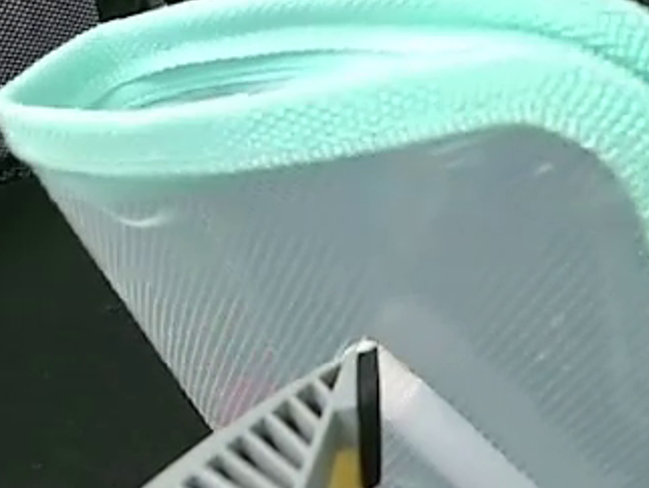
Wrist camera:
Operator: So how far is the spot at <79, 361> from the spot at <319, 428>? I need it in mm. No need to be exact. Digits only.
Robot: 332
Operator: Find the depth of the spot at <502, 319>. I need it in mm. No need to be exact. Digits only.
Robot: 149
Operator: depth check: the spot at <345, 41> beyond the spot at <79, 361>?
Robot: No.
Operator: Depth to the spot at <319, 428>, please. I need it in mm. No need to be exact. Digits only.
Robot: 120
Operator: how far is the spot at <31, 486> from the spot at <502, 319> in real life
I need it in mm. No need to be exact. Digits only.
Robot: 288
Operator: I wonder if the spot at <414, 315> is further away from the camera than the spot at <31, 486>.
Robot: No.
